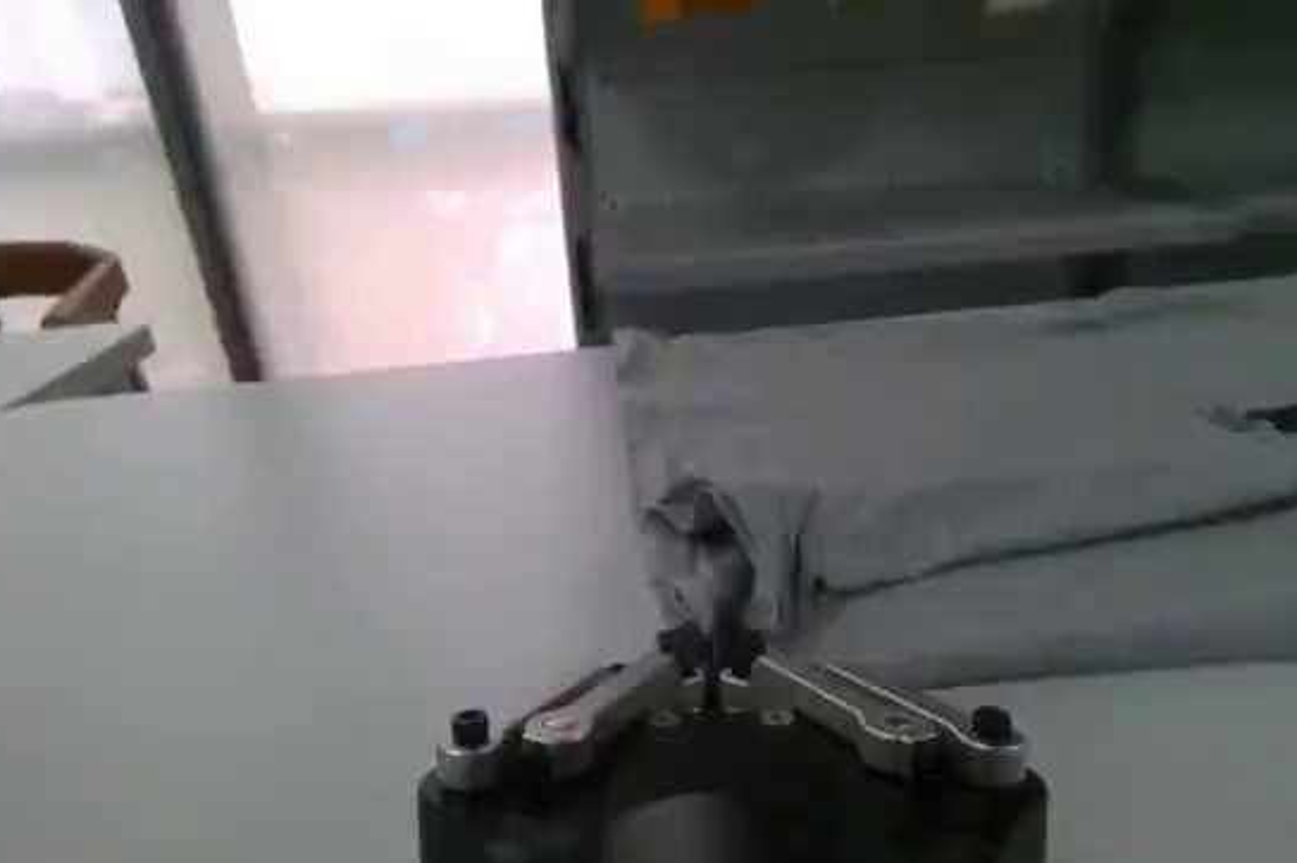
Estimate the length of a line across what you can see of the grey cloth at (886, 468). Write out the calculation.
Real span ≈ 26.1 cm
Edge pixels: (637, 491), (1281, 434)
Span in the image = √((1281 - 637)² + (491 - 434)²) = 647 px
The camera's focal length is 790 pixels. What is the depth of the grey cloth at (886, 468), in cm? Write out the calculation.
Depth = focal length · real span / span in the image = 790 · 26.1 / 647 = 31.9 cm
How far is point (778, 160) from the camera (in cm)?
132.0
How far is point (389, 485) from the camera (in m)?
0.338
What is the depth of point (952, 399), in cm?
36.7
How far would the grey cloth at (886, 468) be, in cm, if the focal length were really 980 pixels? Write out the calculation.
Depth = focal length · real span / span in the image = 980 · 26.1 / 647 = 39.5 cm
